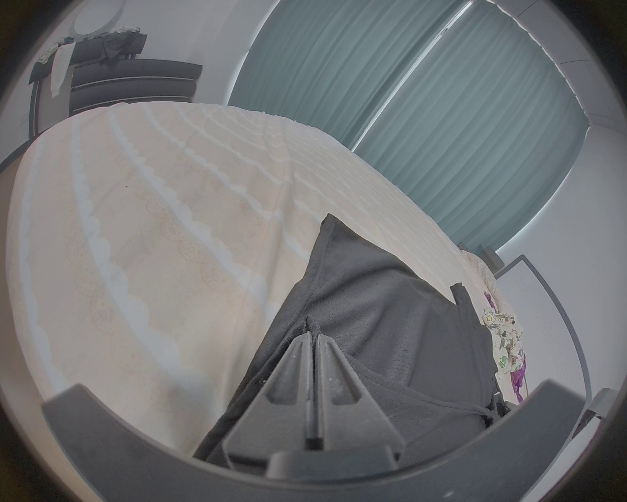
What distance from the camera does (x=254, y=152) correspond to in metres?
0.29

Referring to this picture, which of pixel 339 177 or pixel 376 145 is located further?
pixel 376 145

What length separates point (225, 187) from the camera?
0.18 meters

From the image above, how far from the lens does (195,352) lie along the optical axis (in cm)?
7.9

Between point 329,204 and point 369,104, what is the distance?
4.871 ft

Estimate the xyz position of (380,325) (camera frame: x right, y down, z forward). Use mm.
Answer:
(69, 76, 157)

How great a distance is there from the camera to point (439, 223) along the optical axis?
1.41 metres

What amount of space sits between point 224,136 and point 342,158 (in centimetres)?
53.3

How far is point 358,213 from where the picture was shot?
33.5cm

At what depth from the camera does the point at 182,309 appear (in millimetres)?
90

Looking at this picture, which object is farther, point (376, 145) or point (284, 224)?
point (376, 145)

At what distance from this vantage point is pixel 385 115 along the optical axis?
1113mm

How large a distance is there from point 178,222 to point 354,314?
0.18 metres

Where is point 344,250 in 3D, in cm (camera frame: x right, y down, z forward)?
(3.7, 0.0, 19.7)

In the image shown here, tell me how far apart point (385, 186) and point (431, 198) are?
3.035 feet

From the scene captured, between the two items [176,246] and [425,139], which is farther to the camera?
[425,139]

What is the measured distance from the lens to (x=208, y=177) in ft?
0.58

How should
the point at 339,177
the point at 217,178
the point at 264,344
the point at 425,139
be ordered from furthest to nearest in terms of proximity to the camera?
the point at 425,139 → the point at 339,177 → the point at 217,178 → the point at 264,344

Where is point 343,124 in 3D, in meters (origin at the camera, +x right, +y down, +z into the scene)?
(0.272, -1.130, 1.282)

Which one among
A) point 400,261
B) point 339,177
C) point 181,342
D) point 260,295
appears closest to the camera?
point 181,342

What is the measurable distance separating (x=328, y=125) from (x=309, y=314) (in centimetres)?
170.3

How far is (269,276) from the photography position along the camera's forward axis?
0.14 metres

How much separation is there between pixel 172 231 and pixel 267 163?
0.22 metres
